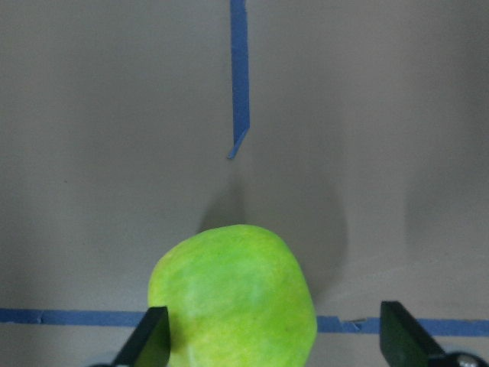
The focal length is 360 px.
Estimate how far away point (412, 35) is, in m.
0.195
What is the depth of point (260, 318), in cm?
15.3
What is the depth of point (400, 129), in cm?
19.8
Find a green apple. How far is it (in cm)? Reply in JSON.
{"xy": [231, 286], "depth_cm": 15.6}
